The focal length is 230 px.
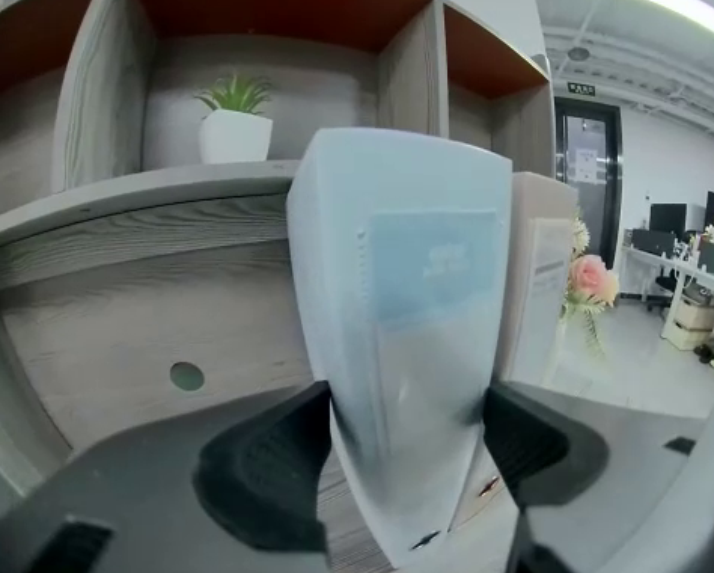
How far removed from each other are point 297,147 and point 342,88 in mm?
104

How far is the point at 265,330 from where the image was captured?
11.97 inches

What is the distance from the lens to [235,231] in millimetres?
249

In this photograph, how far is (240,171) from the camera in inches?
5.34

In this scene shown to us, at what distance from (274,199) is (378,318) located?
0.242 m

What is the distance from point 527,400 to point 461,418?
0.025 meters

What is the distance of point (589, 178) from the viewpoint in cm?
173.0

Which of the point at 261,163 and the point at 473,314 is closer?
the point at 473,314

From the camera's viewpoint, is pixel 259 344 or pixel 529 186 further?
pixel 259 344

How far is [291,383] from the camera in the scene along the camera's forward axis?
0.337m

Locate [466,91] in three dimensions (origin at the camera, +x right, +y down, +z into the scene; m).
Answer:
(0.182, -0.358, 0.297)

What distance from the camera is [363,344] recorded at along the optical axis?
55 mm

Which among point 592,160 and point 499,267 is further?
point 592,160

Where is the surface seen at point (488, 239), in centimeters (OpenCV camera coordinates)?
(3.6, -1.3, 5.5)

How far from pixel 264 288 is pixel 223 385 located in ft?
0.509

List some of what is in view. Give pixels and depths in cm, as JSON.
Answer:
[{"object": "pale blue flat box", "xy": [407, 297], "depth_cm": 5.4}, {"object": "beige box", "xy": [538, 285], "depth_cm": 8.0}]

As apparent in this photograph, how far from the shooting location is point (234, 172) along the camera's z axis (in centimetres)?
13.4

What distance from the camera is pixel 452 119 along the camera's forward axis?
30.9 cm
